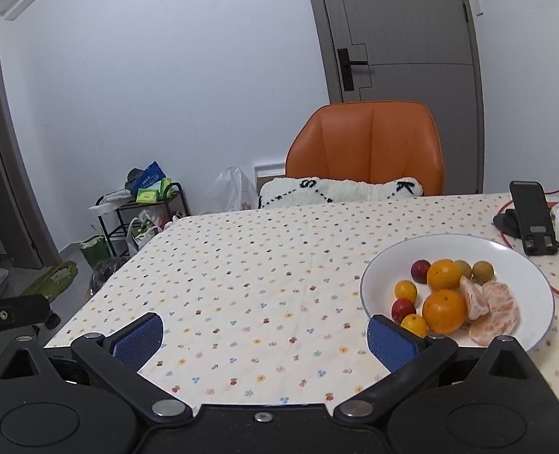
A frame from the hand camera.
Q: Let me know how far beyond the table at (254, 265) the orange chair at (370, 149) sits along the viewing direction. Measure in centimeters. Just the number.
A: 42.8
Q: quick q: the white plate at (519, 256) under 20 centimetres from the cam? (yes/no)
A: No
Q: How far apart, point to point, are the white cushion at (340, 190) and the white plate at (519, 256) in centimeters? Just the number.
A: 57.3
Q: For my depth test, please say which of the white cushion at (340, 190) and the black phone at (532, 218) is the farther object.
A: white cushion
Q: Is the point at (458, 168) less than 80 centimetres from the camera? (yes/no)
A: No
